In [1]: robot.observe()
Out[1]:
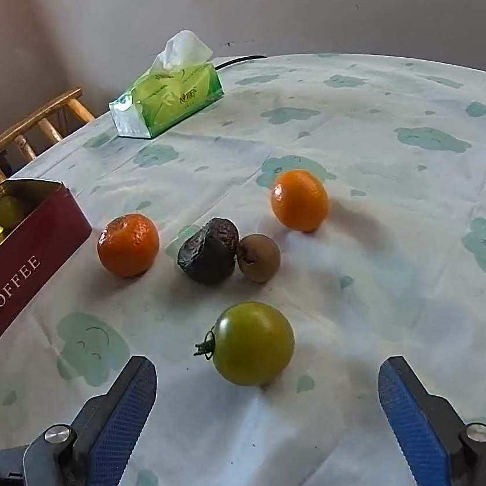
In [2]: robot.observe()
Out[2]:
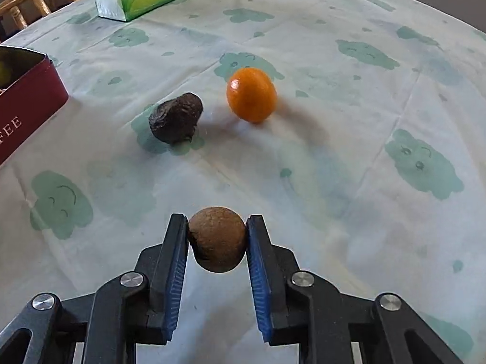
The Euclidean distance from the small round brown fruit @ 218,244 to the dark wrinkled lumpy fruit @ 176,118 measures 10.3 cm.
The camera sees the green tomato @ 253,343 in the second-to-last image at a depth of 13.7 cm.
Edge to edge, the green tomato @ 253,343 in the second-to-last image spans 3.4 cm.
